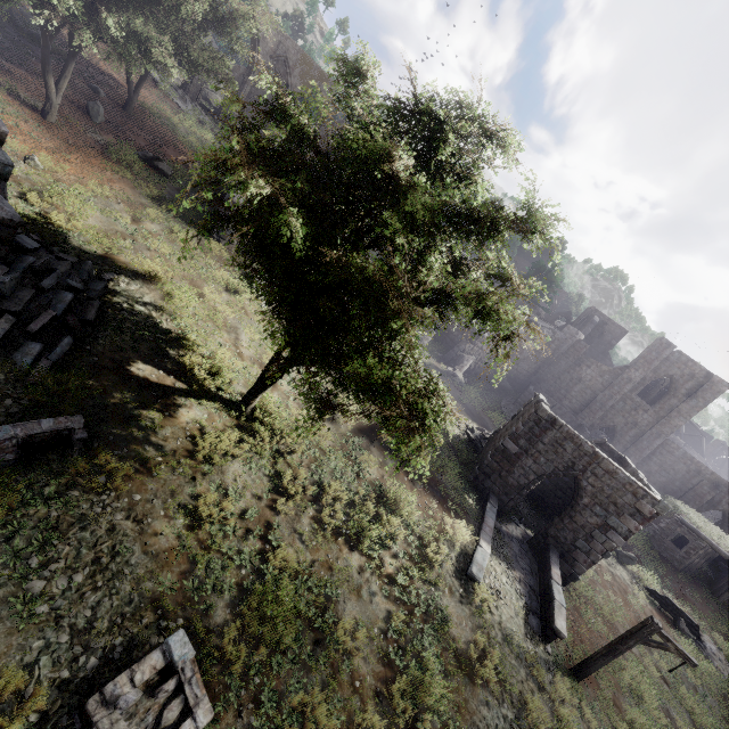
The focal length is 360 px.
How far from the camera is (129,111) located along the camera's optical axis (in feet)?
70.0

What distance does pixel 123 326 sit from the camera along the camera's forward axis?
1056 cm

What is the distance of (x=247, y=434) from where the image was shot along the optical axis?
10812mm

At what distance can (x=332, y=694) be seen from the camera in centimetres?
725

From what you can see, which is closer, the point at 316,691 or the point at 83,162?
the point at 316,691

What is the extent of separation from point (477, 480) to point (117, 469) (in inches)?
576

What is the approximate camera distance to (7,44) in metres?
17.1

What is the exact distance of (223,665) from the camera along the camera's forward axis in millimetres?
6551

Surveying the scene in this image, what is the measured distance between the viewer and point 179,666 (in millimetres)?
5605

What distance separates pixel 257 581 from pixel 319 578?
164cm

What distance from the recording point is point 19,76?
52.7 feet

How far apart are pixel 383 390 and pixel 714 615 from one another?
30784mm

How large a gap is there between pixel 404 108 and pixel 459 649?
12787 millimetres

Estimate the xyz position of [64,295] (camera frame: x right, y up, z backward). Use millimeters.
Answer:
(-7739, 1777, -9398)

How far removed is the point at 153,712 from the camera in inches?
207

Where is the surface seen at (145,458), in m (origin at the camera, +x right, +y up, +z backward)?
(-4.92, -2.11, -8.18)

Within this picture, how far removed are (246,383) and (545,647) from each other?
13.1 m

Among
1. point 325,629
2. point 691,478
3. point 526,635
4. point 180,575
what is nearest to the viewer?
point 180,575

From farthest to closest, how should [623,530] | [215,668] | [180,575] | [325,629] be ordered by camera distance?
1. [623,530]
2. [325,629]
3. [180,575]
4. [215,668]

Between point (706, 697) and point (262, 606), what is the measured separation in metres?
22.6

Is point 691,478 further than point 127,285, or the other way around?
point 691,478

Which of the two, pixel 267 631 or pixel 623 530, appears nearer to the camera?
pixel 267 631

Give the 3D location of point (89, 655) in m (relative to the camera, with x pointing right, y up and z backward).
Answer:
(-4.18, -4.42, -5.54)
